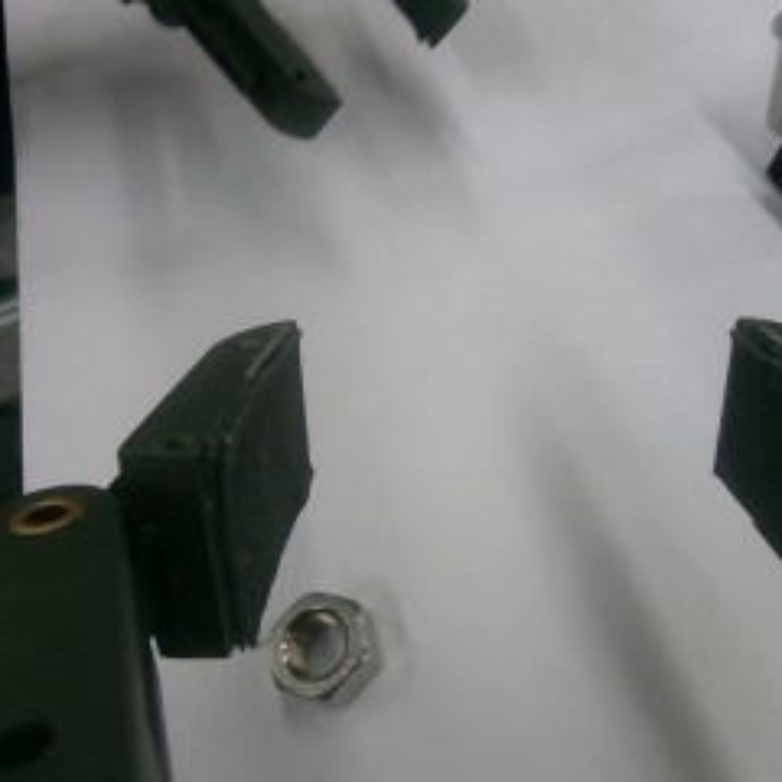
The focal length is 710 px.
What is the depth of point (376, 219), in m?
0.228
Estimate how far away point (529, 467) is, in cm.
17.4
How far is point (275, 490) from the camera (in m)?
0.087
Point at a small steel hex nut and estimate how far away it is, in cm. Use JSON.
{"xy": [324, 620], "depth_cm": 15.5}
